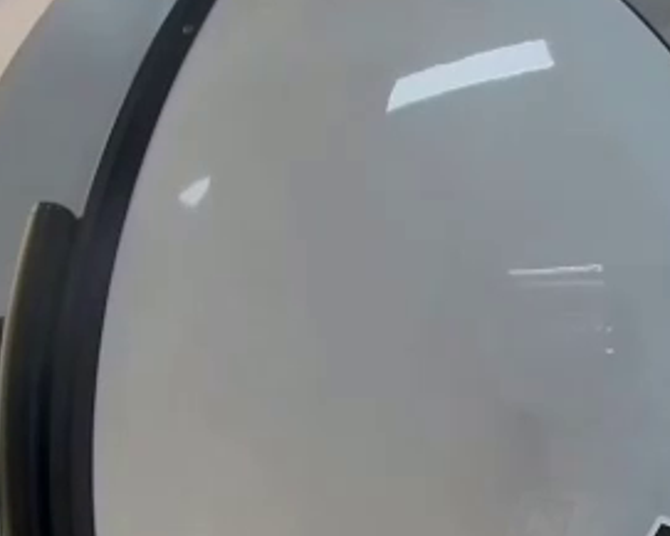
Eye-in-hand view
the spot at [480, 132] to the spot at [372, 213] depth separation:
4.5 cm.
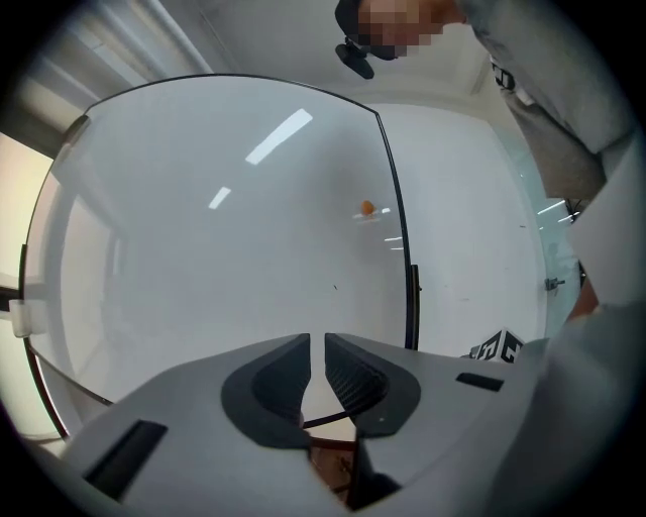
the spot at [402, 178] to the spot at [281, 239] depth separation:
11.9 cm.
